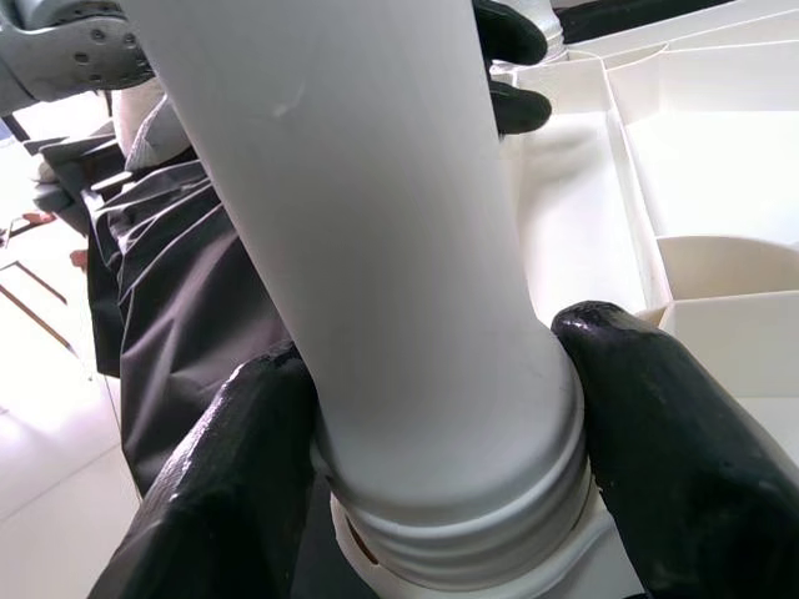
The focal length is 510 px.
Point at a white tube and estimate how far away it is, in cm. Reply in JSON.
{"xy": [337, 119], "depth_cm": 5.3}
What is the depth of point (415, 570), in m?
0.078
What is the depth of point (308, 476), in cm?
7.9
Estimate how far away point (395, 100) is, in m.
0.054
